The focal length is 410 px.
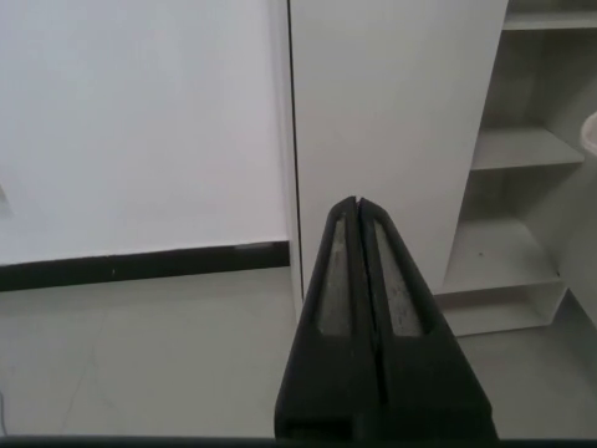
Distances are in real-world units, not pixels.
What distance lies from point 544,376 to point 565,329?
11.0cm

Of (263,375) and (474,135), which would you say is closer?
(474,135)

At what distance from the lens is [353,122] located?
390 millimetres

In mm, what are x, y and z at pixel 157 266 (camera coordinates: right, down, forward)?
(-238, 72, 702)

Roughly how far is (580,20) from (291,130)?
339 mm

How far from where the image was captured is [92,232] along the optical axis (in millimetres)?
669

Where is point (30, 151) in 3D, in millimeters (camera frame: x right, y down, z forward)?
(-379, -103, 597)

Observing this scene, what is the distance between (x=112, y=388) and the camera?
570 mm

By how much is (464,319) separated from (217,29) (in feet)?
1.829

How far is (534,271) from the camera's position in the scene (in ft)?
1.886

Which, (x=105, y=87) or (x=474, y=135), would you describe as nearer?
(x=474, y=135)

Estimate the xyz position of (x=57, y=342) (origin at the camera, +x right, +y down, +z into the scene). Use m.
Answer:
(-0.363, 0.180, 0.631)

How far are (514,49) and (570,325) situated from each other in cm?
44.5

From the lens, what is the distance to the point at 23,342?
634 millimetres

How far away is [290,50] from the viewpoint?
349 millimetres

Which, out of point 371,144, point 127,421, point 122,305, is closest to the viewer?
point 371,144

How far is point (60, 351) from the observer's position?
0.620m

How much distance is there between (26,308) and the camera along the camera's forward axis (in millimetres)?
683

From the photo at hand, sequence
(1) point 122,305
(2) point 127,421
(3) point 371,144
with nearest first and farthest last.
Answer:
(3) point 371,144 → (2) point 127,421 → (1) point 122,305

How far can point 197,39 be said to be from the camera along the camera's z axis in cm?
54.0

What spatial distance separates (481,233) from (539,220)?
0.282 feet

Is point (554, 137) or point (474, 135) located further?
point (554, 137)

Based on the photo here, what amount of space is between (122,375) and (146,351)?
0.143 feet
